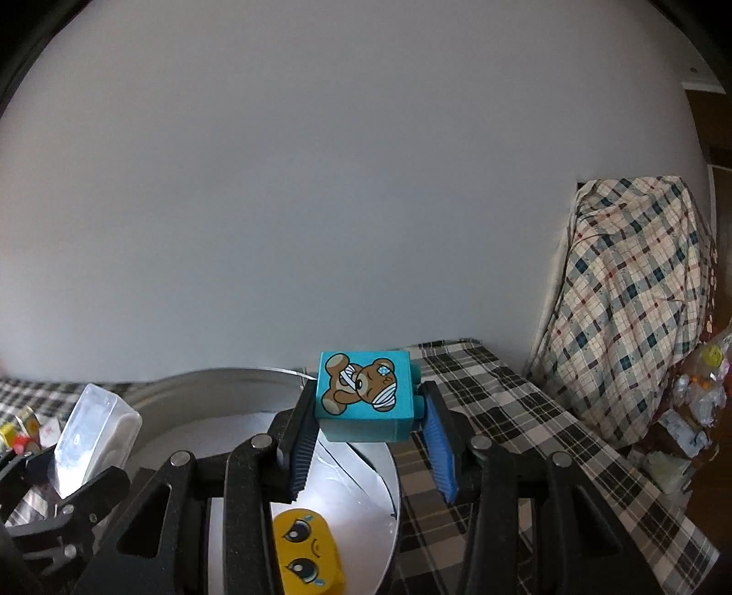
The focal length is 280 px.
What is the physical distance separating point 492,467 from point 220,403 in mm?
274

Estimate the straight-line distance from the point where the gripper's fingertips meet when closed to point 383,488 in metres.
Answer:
0.10

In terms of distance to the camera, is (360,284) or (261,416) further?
(360,284)

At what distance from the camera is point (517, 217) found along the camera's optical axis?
1.272 feet

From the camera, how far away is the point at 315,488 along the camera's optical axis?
0.611ft

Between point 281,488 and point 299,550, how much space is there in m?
0.09

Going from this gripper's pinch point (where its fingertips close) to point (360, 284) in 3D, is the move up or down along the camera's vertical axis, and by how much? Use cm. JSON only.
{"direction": "up", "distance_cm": 7.6}

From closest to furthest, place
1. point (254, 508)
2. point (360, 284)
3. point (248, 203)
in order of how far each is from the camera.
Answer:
point (254, 508) < point (248, 203) < point (360, 284)

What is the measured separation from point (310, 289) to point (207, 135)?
0.799 feet

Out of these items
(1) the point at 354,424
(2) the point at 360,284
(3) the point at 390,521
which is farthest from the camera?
(2) the point at 360,284

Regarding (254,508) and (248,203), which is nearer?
(254,508)

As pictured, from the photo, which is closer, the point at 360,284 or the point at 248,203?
the point at 248,203

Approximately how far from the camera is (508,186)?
14.41 inches

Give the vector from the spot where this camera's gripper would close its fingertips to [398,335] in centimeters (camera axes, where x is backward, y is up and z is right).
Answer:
(-27.2, 0.7, 4.1)

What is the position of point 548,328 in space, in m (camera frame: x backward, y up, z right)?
(-0.468, -0.025, 0.350)

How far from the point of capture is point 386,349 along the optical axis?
404 mm

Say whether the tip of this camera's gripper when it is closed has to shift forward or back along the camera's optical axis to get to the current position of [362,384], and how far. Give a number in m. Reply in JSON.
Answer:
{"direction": "back", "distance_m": 0.022}

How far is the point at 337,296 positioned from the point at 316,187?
13.9 centimetres

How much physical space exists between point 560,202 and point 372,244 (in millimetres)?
371

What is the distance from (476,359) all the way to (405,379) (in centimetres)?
31.5

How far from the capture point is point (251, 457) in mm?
66

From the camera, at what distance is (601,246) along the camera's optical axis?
1.195 feet

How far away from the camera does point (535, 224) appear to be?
0.40 metres

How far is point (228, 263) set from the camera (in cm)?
30.8

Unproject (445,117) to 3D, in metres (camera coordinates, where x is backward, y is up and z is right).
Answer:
(-0.307, 0.272, 0.106)

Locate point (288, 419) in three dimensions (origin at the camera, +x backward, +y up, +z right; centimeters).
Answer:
(-8.9, -3.5, -2.8)

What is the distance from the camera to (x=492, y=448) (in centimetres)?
7.0
